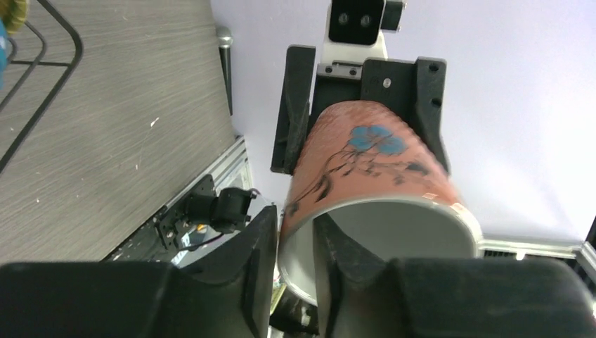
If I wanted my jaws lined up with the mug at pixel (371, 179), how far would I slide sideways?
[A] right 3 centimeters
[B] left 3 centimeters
A
